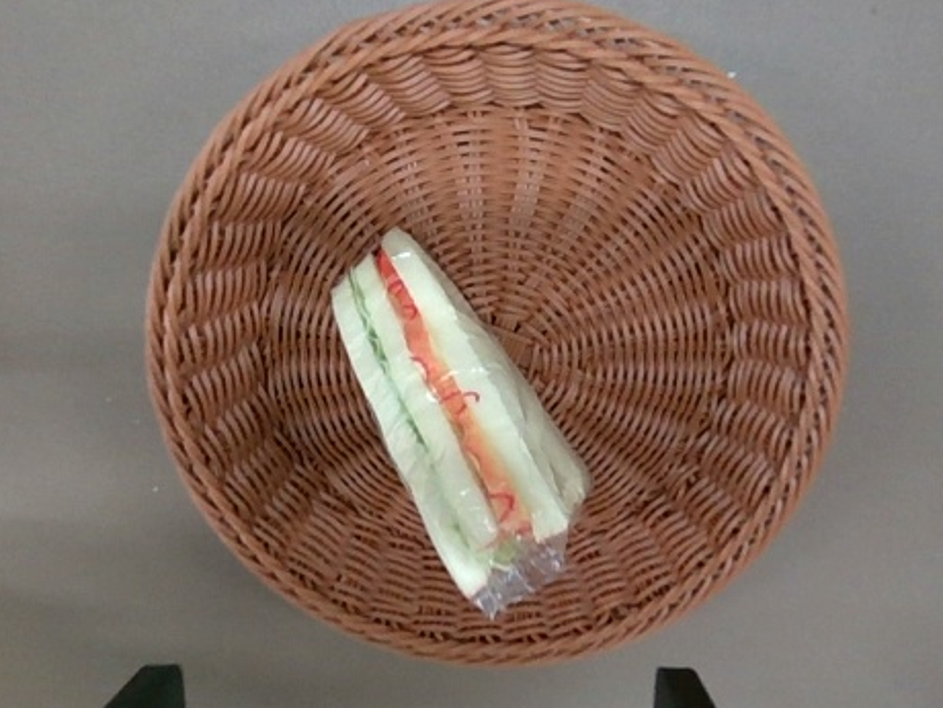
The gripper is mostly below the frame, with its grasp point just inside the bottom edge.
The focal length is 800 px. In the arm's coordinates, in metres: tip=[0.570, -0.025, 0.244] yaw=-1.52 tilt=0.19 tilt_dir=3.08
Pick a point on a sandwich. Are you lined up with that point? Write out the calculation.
Sandwich: at (456, 419)
Where the gripper would land: (458, 430)
Error right in the picture ~ -0.001 m
Error up in the picture ~ 0.003 m
Picture right, in the arm's axes = (cos(yaw), sin(yaw)) = (cos(-1.52), sin(-1.52)) = (0.051, -0.999)
Picture up, in the arm's axes = (-sin(yaw), cos(yaw)) = (0.999, 0.051)
Move = error right * picture right + error up * picture up = -0.001 * (0.051, -0.999) + 0.003 * (0.999, 0.051) = (0.003, 0.001) m
Goal = tip + move = (0.570, -0.025) + (0.003, 0.001) = (0.573, -0.024) m
Distance to move = sqrt(0.003**2 + 0.001**2) = 0.003 m
Lined up (within 0.02 m)? 0.003 < 0.02, so yes
